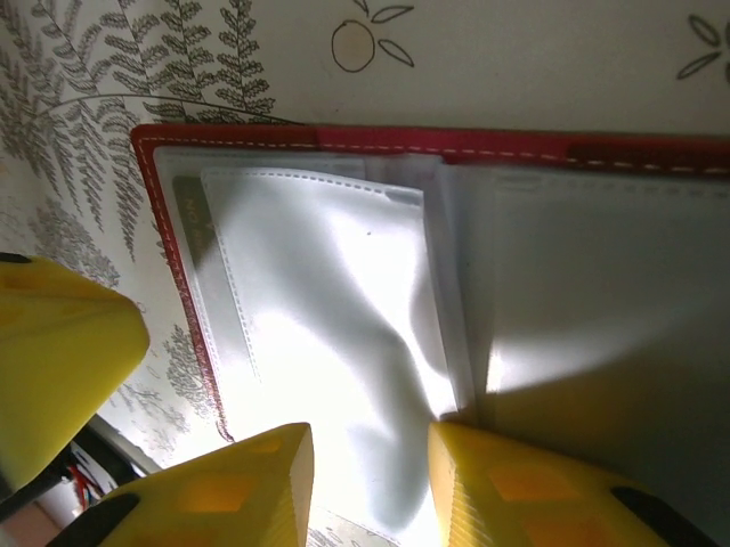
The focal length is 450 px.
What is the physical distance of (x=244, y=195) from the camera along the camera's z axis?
0.096 meters

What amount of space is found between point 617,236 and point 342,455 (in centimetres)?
9.0

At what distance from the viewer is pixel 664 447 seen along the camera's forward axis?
6.9cm

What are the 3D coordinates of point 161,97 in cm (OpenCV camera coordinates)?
(-5.0, -4.2, 10.6)

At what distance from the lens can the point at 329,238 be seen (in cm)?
8.7

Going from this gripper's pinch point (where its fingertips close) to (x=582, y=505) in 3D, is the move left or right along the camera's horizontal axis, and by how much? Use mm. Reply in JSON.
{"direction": "right", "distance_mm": 28}

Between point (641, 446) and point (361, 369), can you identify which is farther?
point (361, 369)

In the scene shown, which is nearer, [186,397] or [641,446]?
[641,446]

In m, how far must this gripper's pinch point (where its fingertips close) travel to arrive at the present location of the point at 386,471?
0.023

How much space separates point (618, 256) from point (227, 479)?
0.220ft

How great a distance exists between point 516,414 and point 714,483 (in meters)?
0.030

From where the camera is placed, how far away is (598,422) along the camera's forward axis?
2.89 inches

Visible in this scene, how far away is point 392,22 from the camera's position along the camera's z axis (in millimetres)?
67

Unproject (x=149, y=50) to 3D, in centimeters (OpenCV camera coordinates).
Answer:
(-5.0, -5.1, 10.2)

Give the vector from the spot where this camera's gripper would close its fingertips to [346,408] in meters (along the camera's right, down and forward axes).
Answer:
(-0.007, -0.003, 0.015)

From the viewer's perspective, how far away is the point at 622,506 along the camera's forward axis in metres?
0.058

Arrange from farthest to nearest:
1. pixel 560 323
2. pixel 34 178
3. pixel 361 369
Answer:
pixel 34 178 > pixel 361 369 > pixel 560 323

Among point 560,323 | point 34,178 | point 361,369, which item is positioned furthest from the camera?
point 34,178

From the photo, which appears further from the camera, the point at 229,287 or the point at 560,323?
the point at 229,287

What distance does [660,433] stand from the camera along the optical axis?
0.068m

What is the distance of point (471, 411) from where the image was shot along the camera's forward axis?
87 mm

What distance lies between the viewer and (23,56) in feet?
0.448

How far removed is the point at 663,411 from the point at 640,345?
0.46 inches

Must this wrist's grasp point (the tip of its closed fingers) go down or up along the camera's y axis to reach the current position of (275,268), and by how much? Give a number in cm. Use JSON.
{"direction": "up", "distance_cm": 3.7}

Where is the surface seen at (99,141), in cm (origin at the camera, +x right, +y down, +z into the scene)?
(-8.0, -3.9, 13.1)

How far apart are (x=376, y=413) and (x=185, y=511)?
50mm

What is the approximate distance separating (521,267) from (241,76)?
0.066 meters
